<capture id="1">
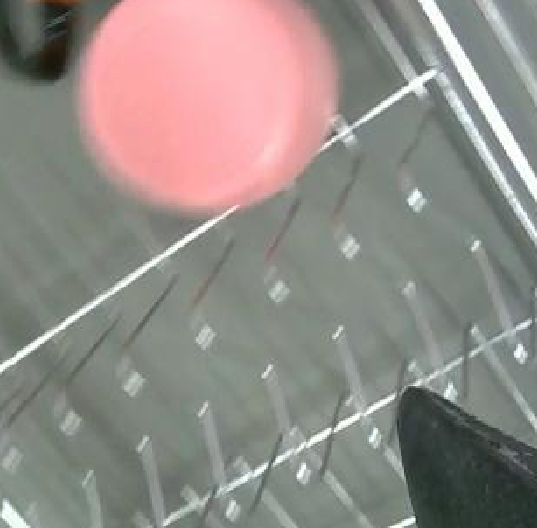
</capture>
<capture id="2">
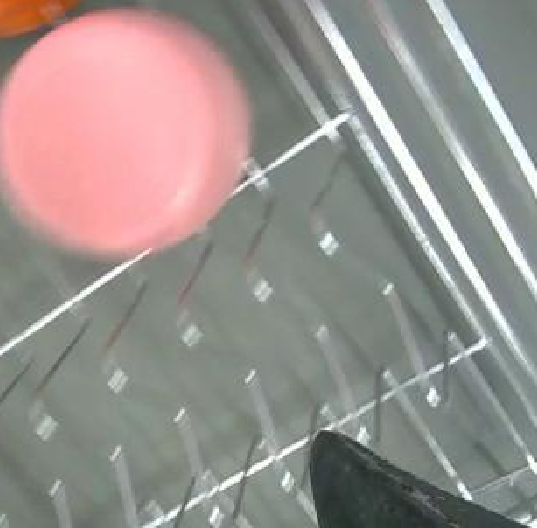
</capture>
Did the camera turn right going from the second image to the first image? no
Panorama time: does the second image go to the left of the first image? no
